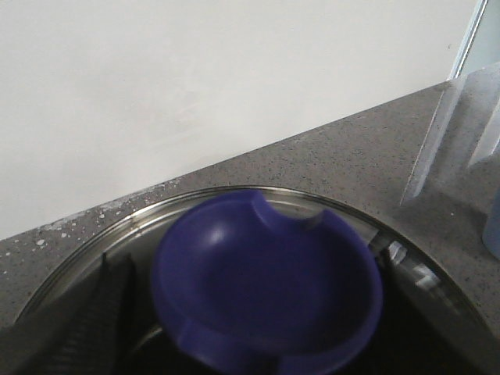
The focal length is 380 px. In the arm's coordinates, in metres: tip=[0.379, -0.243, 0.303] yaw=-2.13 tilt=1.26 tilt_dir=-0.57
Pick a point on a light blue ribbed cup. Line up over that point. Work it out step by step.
Light blue ribbed cup: pixel (488, 240)
Going straight down, the gripper lands at: (249, 281)
Gap right in the picture ≈ 0.246 m
Gap up in the picture ≈ 0.185 m
Picture right, in the arm's axes = (cos(yaw), sin(yaw)) = (cos(-2.13), sin(-2.13)) = (-0.531, -0.848)
Picture up, in the arm's axes = (-sin(yaw), cos(yaw)) = (0.848, -0.531)
Move = gap right × picture right + gap up × picture up = 0.246 × (-0.531, -0.848) + 0.185 × (0.848, -0.531) = (0.026, -0.307) m
Goal = tip + move = (0.379, -0.243) + (0.026, -0.307) = (0.405, -0.550) m
Length of the move = √(0.026² + (-0.307)²) = 0.308 m
Lined up to begin with (within 0.02 m)? 0.308 ≥ 0.02, so no
